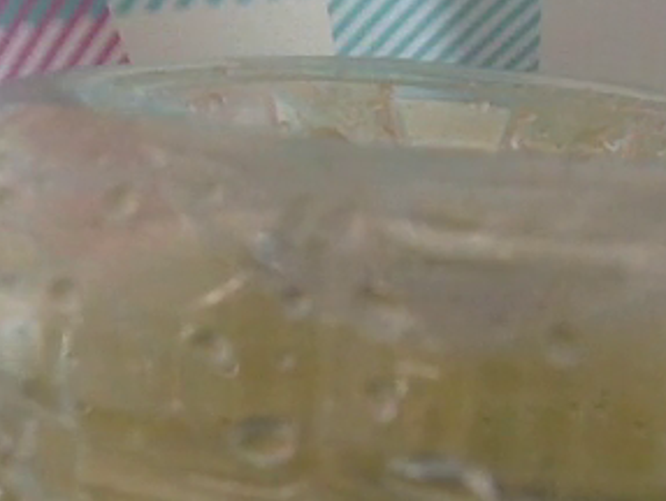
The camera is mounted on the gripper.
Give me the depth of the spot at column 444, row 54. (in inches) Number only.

16

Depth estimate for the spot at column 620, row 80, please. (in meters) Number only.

0.41

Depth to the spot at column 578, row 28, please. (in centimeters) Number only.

38

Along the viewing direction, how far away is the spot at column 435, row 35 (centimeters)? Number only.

39

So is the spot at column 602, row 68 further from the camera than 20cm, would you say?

yes

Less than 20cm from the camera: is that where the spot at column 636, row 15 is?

no

